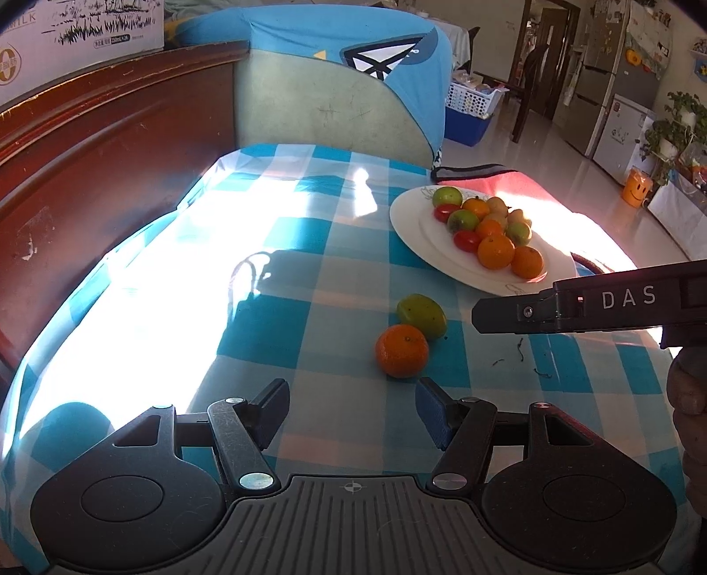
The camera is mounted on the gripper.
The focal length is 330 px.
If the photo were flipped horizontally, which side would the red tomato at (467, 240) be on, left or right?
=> left
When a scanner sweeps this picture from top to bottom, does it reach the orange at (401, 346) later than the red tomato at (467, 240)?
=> yes
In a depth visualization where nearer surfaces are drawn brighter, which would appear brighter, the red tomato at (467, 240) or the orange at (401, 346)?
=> the orange
